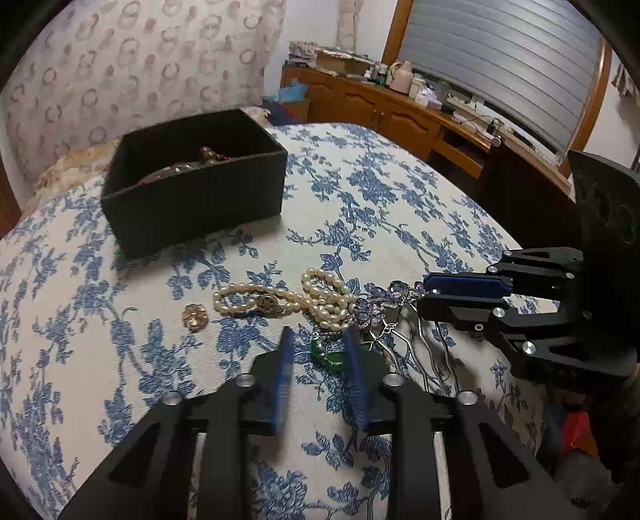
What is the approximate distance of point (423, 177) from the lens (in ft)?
0.992

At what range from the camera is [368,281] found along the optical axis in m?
0.168

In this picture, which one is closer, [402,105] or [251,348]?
[251,348]

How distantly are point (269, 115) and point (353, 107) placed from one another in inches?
22.84

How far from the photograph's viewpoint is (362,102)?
1.251 m

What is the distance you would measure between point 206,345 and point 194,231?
8.3 centimetres

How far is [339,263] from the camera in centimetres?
17.3

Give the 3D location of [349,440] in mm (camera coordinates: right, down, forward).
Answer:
(15, 84, 102)

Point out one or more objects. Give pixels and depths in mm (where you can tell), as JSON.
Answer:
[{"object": "pearl necklace", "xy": [323, 295]}, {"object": "small gold pendant", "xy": [195, 317], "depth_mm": 125}, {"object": "black box", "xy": [192, 204], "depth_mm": 140}, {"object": "purple crystal hairpin", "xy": [384, 298], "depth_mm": 144}, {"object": "cluttered wooden sideboard", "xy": [400, 116], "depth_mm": 1118}]

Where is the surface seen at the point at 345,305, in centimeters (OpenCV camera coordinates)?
(1.5, 2.0, 14.6)

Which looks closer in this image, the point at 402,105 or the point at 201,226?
the point at 201,226

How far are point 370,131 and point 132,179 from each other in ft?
1.251

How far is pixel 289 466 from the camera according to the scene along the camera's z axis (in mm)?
90

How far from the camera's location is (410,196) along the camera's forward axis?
0.256 meters

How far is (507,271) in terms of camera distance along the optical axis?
0.127 meters

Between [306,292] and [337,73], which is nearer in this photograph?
[306,292]

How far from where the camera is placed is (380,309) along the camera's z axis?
0.141m

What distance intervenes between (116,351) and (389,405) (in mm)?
145
